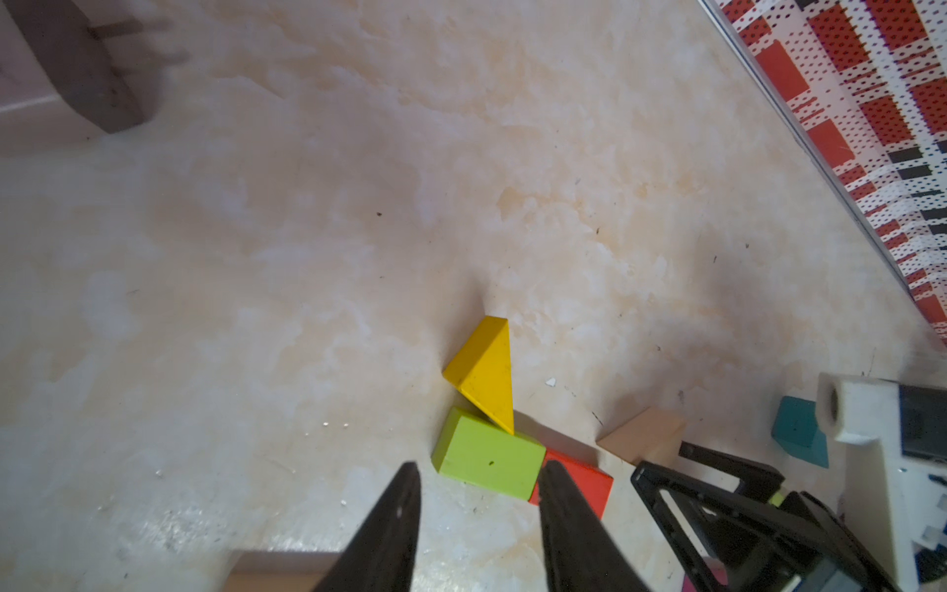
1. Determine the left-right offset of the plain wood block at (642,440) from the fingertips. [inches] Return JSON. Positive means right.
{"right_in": 4}
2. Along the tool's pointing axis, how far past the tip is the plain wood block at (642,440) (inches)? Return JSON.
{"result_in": 4}
